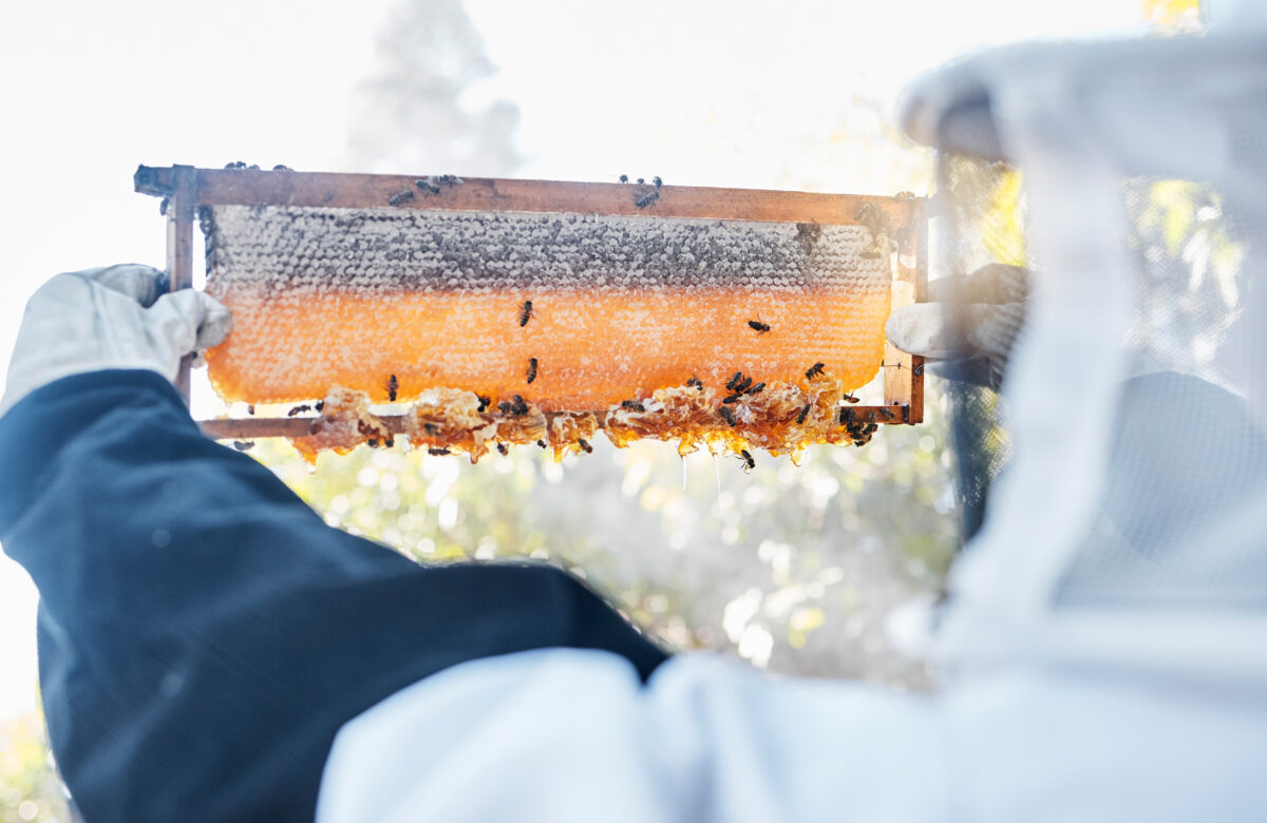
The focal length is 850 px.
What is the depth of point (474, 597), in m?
0.237
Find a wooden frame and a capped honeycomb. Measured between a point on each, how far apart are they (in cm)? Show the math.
Wooden frame: at (539, 197), depth ~ 49.9 cm
Capped honeycomb: at (571, 322), depth ~ 51.9 cm
Difference in the image plane ~ 7.3 cm
Depth difference = 51.9 - 49.9 = 2.0 cm
Total distance = sqrt(difference in the image plane**2 + depth difference**2) = sqrt(7.3**2 + 2.0**2) = 7.6 cm
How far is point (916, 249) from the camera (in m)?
0.543
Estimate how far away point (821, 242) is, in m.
0.540
